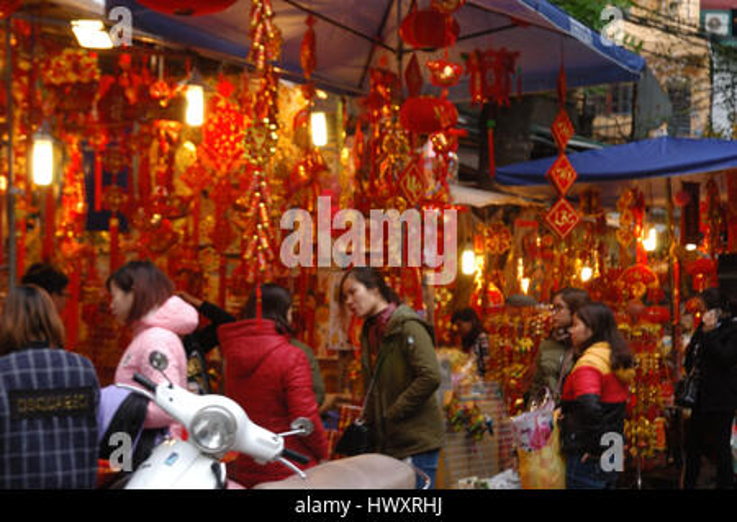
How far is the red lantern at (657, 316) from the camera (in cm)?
1034.4
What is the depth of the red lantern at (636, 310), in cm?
957.8
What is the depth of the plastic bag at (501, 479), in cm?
543.4
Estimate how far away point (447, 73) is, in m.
6.20
